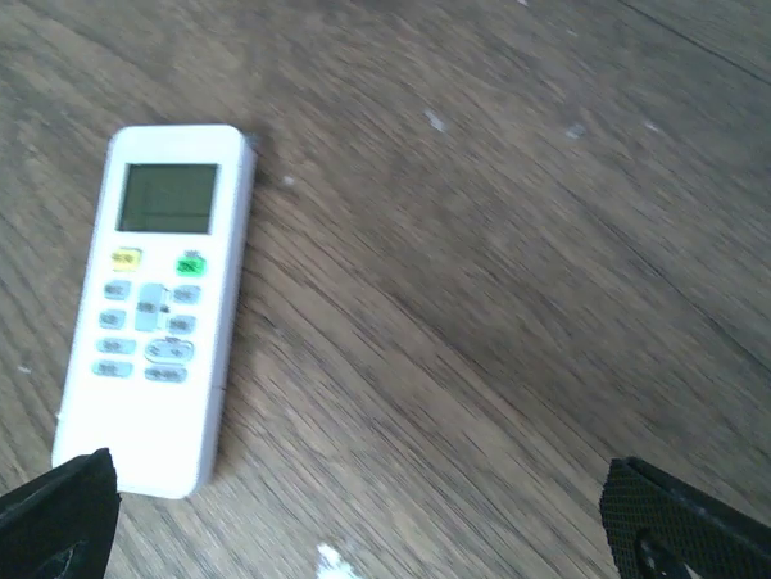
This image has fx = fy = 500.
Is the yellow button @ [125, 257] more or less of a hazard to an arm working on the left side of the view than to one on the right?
More.

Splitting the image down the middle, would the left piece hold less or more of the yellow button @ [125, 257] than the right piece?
More.

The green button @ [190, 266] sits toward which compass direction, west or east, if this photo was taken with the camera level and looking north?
West.

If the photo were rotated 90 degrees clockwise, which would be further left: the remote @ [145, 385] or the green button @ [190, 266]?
The remote.

